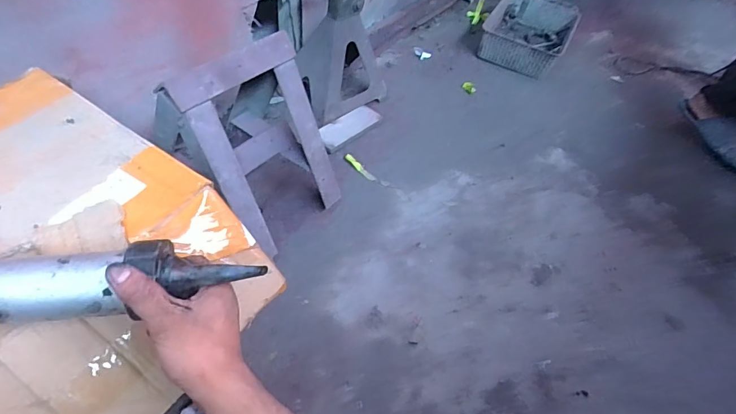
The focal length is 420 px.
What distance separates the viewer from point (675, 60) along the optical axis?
1330 mm

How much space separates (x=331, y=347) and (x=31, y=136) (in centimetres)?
51.8

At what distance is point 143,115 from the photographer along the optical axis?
834 millimetres

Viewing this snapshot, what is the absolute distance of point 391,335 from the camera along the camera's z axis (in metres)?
0.74

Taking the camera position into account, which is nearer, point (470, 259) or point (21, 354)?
point (21, 354)

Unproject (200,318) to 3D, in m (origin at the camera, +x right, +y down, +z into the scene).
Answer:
(-0.133, 0.089, 0.330)

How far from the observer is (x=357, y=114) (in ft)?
3.63

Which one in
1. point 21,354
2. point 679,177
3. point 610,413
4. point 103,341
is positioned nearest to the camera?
point 21,354

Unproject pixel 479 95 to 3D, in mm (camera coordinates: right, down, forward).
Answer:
(321, -320, 1225)

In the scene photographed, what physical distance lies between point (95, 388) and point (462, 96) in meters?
1.11

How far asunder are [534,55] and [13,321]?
1.36 m

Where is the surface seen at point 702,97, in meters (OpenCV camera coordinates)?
(0.860, -0.282, 1.117)

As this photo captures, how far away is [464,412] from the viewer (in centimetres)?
67.1

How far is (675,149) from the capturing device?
3.635 ft

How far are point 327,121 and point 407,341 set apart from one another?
1.932 feet

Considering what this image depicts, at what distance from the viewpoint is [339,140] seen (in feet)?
3.38

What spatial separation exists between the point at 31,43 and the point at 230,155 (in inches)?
13.00

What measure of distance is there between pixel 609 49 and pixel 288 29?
1.07 metres

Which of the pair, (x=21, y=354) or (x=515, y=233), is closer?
(x=21, y=354)

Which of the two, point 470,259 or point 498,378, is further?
point 470,259

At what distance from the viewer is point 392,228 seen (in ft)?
2.89

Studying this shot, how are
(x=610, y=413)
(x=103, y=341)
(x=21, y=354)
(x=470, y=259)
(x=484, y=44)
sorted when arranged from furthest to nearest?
(x=484, y=44) → (x=470, y=259) → (x=610, y=413) → (x=103, y=341) → (x=21, y=354)

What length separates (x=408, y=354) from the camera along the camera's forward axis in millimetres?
720
